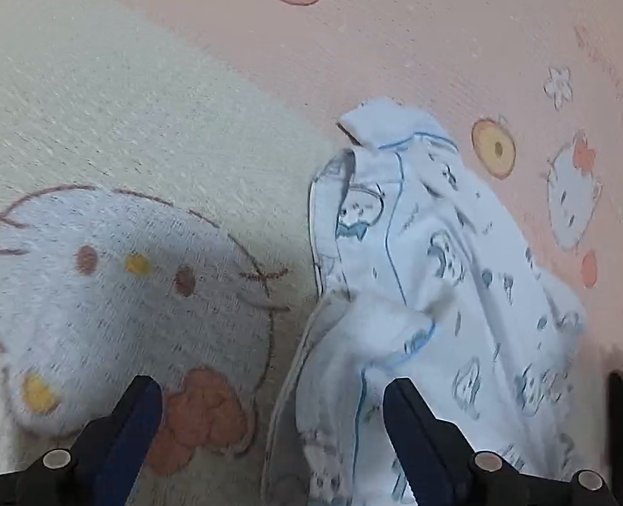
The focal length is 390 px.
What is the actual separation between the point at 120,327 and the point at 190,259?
1.62 inches

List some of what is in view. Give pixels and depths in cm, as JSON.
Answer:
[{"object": "pink-and-cream cartoon-cat blanket", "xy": [151, 165], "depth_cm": 15.8}]

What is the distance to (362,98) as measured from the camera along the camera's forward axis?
0.980ft

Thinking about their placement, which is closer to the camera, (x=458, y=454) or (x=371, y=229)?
(x=458, y=454)

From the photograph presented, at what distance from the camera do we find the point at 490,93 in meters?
0.36

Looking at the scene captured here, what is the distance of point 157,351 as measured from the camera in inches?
4.92

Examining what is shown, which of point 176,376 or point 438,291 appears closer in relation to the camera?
point 176,376

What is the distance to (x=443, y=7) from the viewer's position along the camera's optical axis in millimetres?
330

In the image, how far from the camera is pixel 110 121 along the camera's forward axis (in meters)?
0.15

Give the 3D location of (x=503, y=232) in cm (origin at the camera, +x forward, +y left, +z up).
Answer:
(26.7, -14.6, 1.7)

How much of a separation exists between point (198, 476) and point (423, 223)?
0.18 m

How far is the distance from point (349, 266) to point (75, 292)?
13.0cm

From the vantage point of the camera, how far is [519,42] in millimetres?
349

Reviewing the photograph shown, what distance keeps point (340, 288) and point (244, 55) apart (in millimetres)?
172

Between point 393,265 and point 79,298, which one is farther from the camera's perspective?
point 393,265

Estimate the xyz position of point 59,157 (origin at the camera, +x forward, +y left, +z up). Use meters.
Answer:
(0.132, 0.103, 0.042)

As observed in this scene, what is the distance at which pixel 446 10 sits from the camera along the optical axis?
0.33 meters

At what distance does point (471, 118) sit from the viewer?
36.4 centimetres
